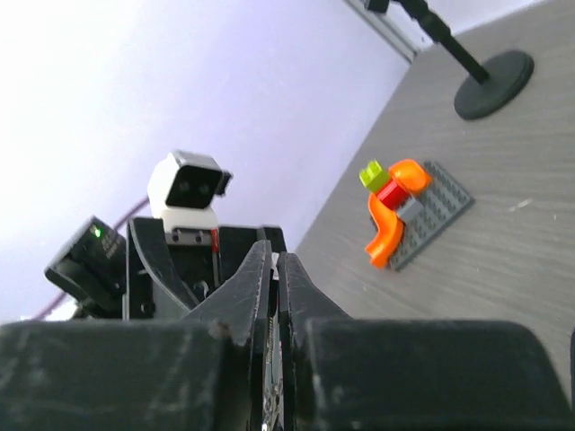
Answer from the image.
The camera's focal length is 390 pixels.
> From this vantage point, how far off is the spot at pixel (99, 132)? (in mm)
About 700 mm.
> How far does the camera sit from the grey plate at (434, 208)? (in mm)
About 488 mm.
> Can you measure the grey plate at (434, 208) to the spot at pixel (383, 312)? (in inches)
About 6 in.
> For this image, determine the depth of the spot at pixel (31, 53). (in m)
About 0.65 m.
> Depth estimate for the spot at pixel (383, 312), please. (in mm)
About 480 mm.
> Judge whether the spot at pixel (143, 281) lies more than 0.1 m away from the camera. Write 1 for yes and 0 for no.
1
